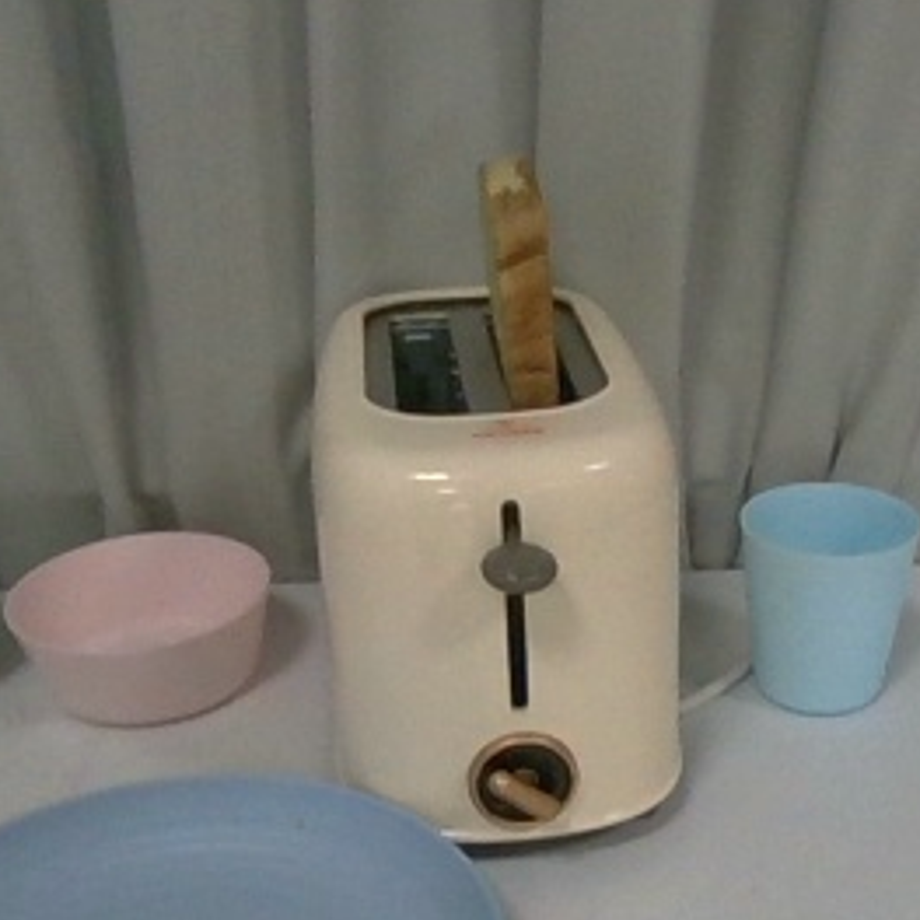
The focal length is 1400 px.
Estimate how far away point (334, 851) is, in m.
0.514
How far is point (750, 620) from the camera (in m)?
0.621
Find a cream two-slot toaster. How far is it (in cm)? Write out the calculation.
Location: (501, 550)
Endpoints: (324, 571), (677, 558)
Apparent size = √((677 − 324)² + (571 − 558)²) = 353 px
Real size ≈ 12.4 cm
Depth = focal length × real size / apparent size = 1400 × 12.4 / 353 = 49.2 cm
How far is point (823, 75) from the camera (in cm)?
58.4
